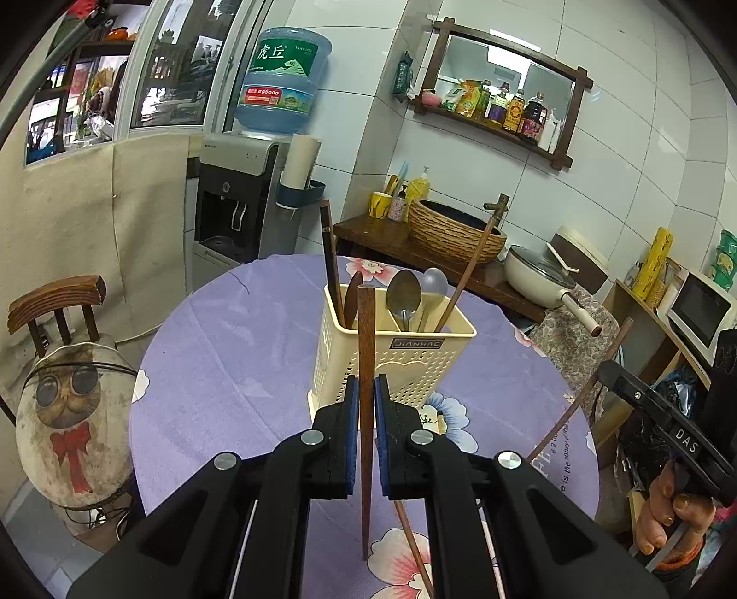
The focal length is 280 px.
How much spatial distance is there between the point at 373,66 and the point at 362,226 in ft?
2.00

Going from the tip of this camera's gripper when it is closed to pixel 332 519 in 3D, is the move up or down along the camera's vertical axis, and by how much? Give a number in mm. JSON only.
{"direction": "down", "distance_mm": 164}

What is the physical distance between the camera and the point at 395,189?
1196 millimetres

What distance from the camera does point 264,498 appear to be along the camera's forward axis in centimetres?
5.4

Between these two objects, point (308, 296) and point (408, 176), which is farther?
point (408, 176)

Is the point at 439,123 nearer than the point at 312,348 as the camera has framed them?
No

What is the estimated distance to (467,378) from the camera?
1.447ft

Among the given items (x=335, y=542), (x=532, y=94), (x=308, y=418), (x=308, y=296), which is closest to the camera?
(x=335, y=542)

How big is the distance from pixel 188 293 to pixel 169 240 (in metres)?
0.28

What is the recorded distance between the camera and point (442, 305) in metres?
0.31

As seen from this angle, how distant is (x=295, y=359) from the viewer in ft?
1.24

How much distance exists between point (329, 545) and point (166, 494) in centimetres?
16.1

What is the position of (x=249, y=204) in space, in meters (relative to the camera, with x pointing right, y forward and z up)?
(-0.366, 0.779, 0.326)

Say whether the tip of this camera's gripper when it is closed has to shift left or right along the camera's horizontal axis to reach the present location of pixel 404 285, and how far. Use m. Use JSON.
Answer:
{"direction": "right", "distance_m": 0.036}

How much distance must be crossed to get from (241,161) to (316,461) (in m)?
0.88

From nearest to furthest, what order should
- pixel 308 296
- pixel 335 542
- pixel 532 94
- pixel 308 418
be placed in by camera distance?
pixel 335 542 → pixel 308 418 → pixel 308 296 → pixel 532 94

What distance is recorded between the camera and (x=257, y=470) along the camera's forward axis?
72mm

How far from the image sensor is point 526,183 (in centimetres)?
103.1

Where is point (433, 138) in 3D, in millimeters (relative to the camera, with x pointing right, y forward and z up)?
(295, 1092, 778)

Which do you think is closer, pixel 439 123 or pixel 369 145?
pixel 369 145

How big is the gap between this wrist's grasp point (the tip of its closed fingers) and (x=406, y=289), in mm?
166

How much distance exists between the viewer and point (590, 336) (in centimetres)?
76.8

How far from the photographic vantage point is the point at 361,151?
2.903 ft

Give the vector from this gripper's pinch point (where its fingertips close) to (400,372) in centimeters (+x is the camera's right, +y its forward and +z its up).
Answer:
(3.0, 13.2, -2.4)

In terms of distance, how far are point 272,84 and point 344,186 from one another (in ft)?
1.49

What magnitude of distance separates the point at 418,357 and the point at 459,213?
1.05 metres

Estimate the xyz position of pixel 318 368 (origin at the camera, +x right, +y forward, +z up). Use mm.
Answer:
(-53, 290, -61)
